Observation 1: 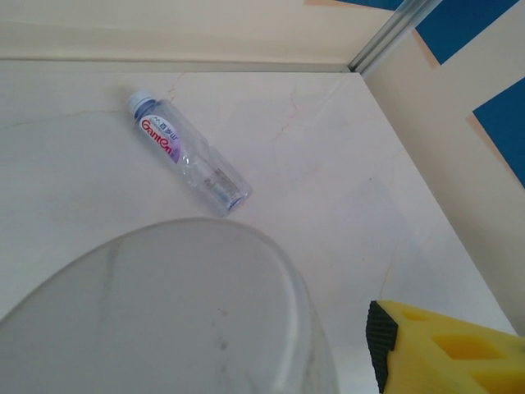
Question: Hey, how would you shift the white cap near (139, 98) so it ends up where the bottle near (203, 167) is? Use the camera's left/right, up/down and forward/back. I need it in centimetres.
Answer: 7.5 to the right, 8.2 down and 0.6 back

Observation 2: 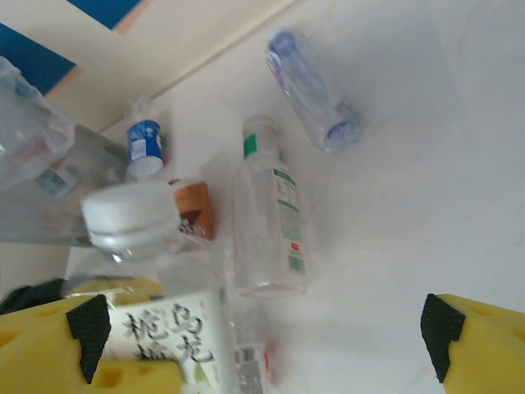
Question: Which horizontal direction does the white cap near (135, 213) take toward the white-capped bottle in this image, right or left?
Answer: right

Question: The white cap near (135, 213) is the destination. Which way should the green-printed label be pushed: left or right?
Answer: left

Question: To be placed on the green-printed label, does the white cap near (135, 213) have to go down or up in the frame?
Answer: up

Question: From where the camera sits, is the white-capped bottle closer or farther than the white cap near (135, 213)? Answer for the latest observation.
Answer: farther

